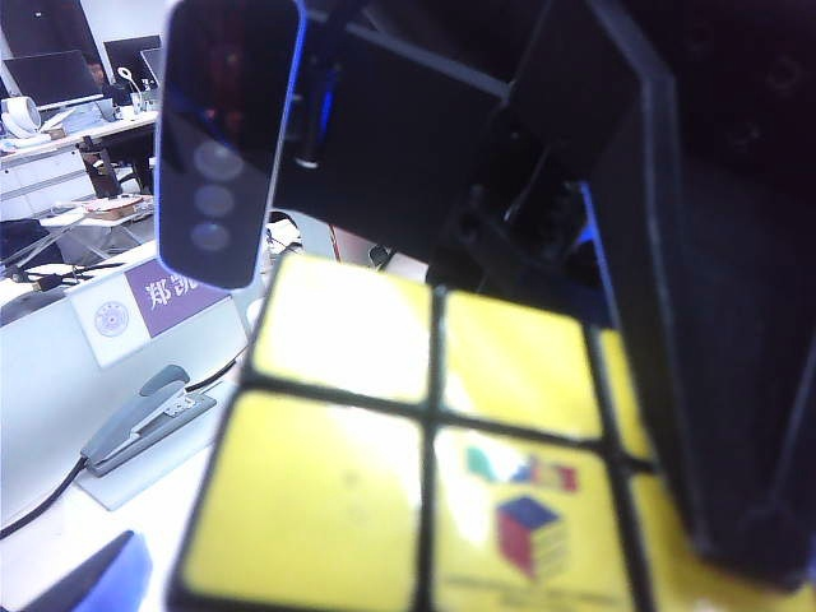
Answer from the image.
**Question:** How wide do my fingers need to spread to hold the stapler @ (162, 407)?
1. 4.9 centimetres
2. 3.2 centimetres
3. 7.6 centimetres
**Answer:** 1.

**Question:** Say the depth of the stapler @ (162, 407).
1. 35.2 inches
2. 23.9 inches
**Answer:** 2.

